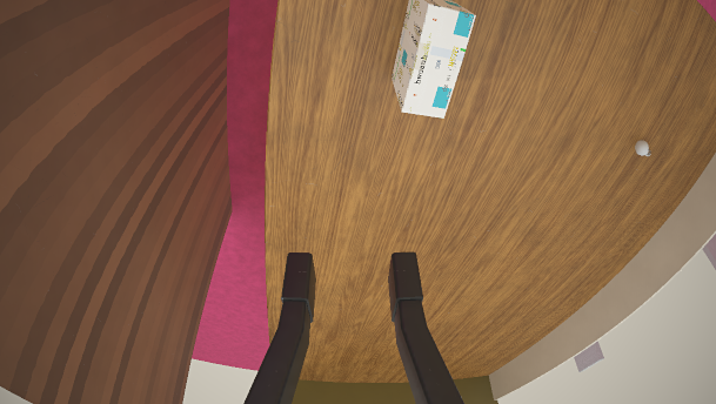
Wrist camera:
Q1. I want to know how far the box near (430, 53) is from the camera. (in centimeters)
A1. 26.2 centimeters

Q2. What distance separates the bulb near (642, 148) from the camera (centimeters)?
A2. 41.5 centimeters

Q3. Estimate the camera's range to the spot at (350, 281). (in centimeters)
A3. 66.1 centimeters

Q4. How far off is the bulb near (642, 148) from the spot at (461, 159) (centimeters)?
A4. 34.6 centimeters

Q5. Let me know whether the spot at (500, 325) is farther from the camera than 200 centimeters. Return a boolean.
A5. false

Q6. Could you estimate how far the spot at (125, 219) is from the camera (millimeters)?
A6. 620 millimeters

